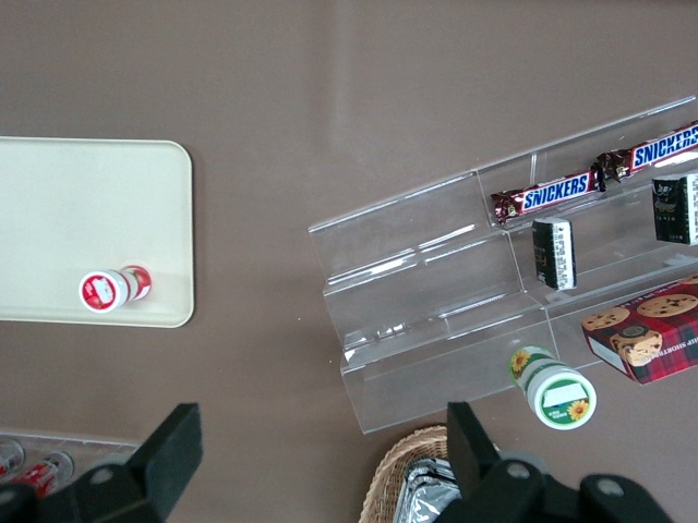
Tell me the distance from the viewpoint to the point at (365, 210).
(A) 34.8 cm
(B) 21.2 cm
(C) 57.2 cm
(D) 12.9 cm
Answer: C
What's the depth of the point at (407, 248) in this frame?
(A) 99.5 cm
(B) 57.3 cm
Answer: B
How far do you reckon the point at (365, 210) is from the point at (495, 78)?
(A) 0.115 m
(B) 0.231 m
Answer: B
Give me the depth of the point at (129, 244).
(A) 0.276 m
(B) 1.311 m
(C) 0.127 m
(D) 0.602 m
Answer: D
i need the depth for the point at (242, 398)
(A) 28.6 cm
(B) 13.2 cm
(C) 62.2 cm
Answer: C
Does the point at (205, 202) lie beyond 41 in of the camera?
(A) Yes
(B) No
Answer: B
